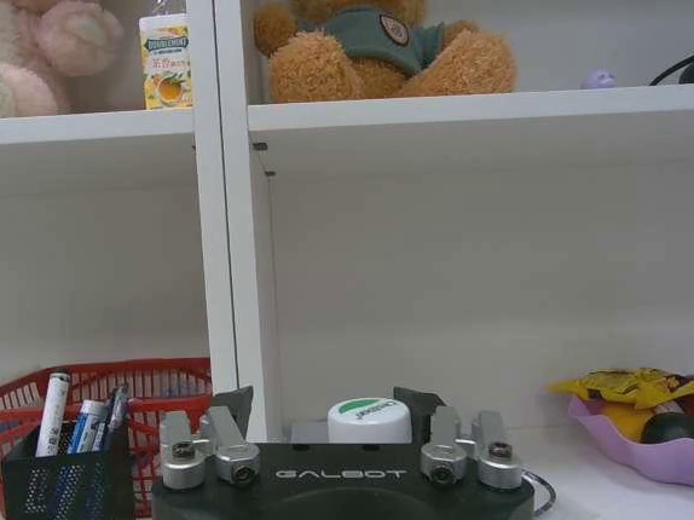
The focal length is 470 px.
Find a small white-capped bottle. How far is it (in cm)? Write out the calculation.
Location: (370, 420)
Edge pixels: (328, 420), (410, 420)
Span in pixels = 410 − 328 = 82 px
True span ≈ 3.0 cm
Depth = focal length × true span / span in pixels = 470 × 3.0 / 82 = 17.2 cm
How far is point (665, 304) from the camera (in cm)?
58.6
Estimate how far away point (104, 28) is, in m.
0.431
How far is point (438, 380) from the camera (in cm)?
58.9
